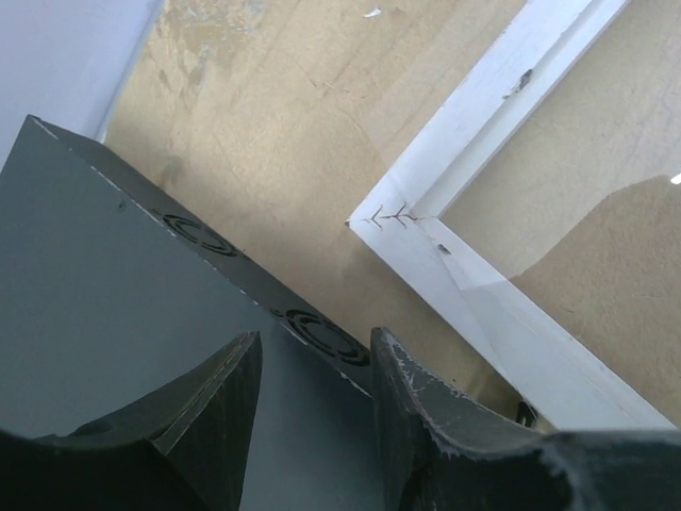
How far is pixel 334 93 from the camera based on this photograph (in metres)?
0.214

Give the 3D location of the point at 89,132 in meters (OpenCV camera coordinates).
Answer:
(-0.163, -0.080, 0.297)

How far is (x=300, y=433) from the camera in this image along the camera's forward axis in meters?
0.151

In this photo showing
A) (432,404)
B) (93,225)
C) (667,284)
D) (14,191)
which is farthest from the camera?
(14,191)

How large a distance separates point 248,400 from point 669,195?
0.149 m

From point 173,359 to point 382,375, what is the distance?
0.104 m

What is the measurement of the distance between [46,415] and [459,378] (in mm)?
189

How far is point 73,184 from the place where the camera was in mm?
221

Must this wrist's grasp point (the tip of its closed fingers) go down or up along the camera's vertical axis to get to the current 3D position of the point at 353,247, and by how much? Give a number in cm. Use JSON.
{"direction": "up", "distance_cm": 3.0}

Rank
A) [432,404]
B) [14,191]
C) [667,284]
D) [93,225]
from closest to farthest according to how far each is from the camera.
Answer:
[432,404], [667,284], [93,225], [14,191]

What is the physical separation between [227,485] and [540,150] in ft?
0.497

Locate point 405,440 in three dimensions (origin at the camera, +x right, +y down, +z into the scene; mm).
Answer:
(11, 31, 77)

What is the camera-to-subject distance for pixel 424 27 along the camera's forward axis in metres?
0.198

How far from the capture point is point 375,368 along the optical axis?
0.125 meters

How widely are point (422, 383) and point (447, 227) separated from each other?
0.273 feet

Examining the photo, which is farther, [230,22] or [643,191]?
[230,22]

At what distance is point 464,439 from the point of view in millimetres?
62

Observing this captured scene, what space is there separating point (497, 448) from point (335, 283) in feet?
0.530

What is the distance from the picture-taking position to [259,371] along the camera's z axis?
0.135 meters

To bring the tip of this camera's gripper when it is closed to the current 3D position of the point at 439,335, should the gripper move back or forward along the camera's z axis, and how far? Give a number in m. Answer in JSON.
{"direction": "forward", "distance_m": 0.030}

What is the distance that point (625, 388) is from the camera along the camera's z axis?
0.464 feet

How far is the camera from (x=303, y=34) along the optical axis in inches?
8.94

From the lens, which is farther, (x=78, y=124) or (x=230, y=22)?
(x=78, y=124)

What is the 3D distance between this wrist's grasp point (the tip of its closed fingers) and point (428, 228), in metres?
0.056

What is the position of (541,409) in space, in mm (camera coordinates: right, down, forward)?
(61, 46, 137)

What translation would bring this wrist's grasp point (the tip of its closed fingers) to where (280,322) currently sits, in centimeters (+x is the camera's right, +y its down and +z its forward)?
(-1.3, -0.3, 1.2)

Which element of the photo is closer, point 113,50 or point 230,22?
point 230,22
